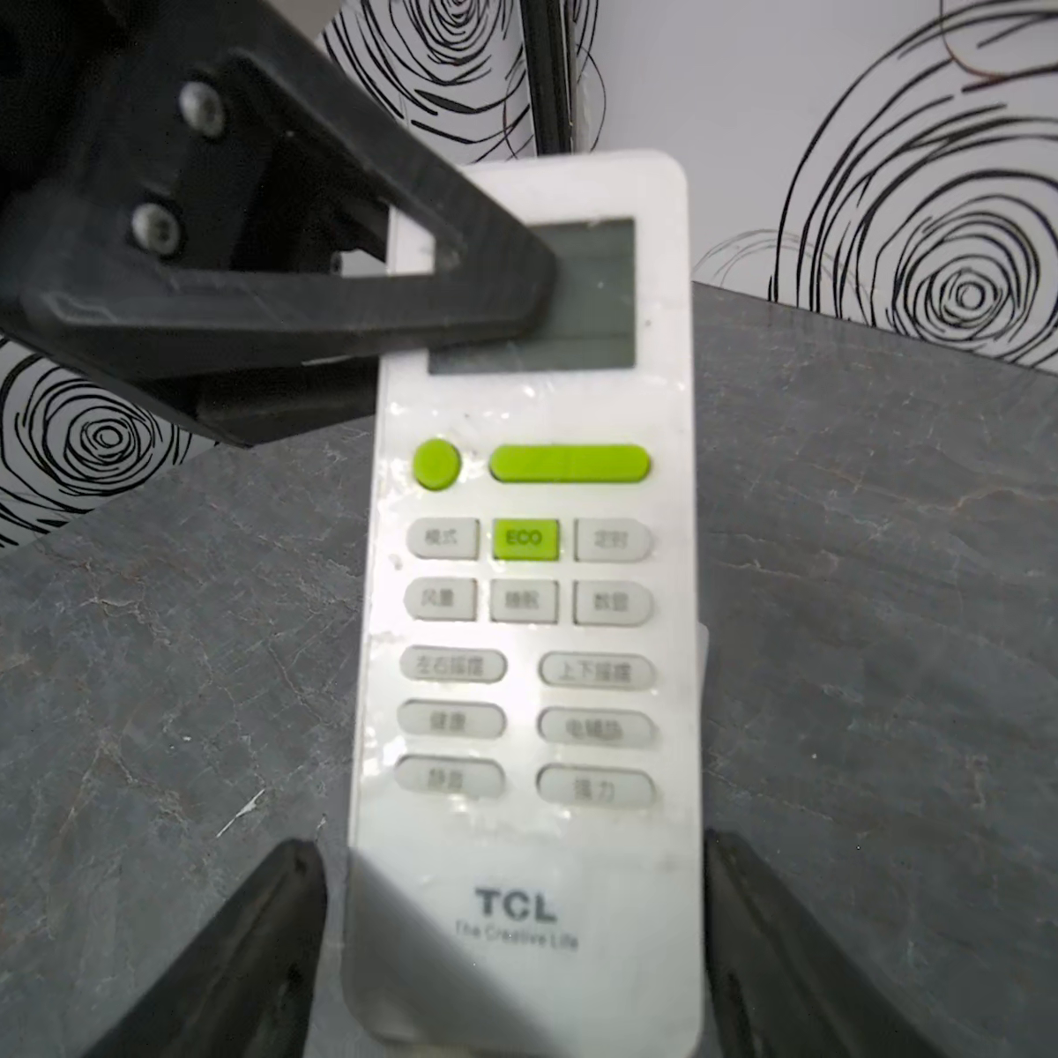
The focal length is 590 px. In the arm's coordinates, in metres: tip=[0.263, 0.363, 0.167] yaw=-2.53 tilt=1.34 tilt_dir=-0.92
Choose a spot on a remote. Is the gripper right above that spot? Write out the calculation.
Remote: pixel (526, 622)
Where the gripper would land: (500, 864)
Gap right in the picture: about 0.009 m
Gap up in the picture: about 0.022 m
Picture right, in the arm's axes = (cos(yaw), sin(yaw)) = (cos(-2.53), sin(-2.53)) = (-0.819, -0.574)
Picture up, in the arm's axes = (-sin(yaw), cos(yaw)) = (0.574, -0.819)
Move = gap right * picture right + gap up * picture up = 0.009 * (-0.819, -0.574) + 0.022 * (0.574, -0.819) = (0.005, -0.023) m
Goal = tip + move = (0.263, 0.363) + (0.005, -0.023) = (0.268, 0.340) m
Distance to move = sqrt(0.005^2 + (-0.023)^2) = 0.024 m
Lined up (within 0.02 m)? 0.024 >= 0.02, so no
